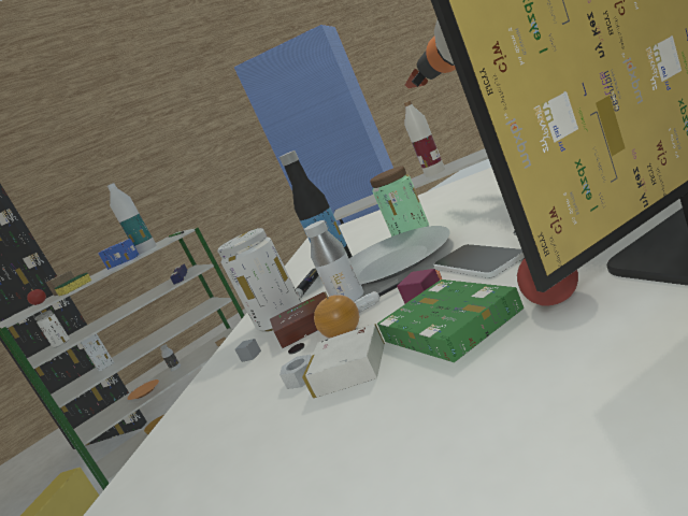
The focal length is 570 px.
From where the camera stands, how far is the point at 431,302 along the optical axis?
0.664 metres

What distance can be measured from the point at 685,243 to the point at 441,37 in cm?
44.5

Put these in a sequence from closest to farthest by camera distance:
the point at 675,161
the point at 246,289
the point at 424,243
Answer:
the point at 675,161 < the point at 246,289 < the point at 424,243

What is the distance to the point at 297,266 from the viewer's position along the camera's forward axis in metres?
1.239

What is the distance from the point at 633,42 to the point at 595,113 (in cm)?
7.6

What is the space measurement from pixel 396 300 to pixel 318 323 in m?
0.123

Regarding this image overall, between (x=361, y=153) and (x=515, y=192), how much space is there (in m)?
2.545

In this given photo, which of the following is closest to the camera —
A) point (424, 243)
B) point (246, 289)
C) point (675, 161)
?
point (675, 161)

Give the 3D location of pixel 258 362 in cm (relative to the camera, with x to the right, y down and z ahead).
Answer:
(-11.8, 14.6, 80.4)

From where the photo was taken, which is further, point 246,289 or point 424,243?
point 424,243

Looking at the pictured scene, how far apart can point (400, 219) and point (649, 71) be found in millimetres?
578

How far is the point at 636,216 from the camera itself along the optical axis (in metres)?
0.501

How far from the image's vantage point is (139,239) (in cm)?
248.5

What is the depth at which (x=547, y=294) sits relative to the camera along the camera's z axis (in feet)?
1.855

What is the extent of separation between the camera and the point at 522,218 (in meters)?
0.451

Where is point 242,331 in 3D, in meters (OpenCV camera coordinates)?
(-0.170, 0.123, 0.971)

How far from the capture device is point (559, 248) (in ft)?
1.534

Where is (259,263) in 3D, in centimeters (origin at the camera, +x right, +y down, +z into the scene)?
(-12.7, 0.9, 87.6)

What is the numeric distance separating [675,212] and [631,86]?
0.754 ft

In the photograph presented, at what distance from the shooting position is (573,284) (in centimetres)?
56.7

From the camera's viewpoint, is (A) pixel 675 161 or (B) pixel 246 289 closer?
(A) pixel 675 161

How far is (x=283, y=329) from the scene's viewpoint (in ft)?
2.655

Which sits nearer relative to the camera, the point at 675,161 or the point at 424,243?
the point at 675,161
